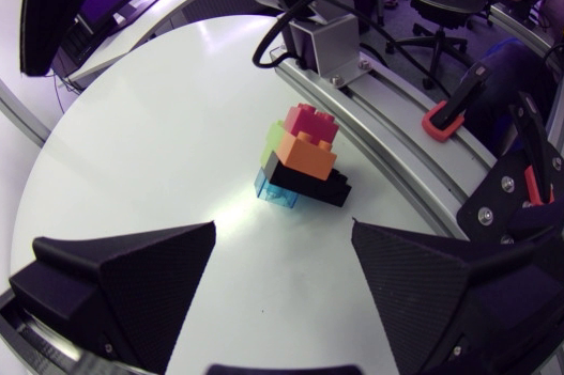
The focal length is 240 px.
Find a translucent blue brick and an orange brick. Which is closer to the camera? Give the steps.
Translucent blue brick: at (273, 193), depth ≈ 19.0 cm
Orange brick: at (308, 157), depth ≈ 15.4 cm
Depths: 15.4 < 19.0
Answer: orange brick
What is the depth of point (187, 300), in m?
0.082
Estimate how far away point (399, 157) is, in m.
0.175
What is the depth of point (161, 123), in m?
0.331
